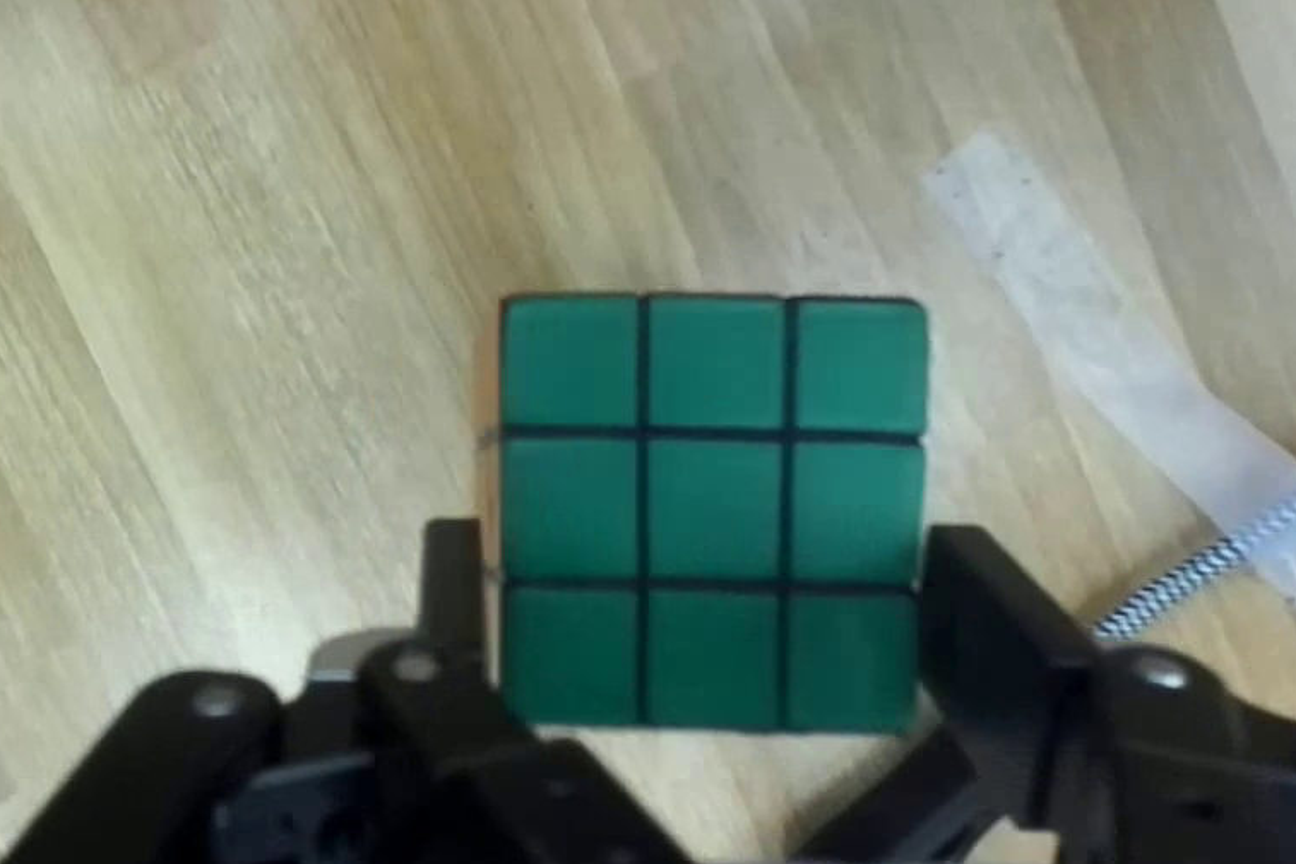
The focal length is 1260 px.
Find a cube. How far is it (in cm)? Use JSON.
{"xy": [701, 476], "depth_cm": 16.1}
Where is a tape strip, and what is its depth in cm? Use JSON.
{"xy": [990, 190], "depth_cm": 24.5}
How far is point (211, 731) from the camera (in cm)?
11.0
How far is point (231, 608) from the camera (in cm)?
25.2
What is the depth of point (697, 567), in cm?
16.2
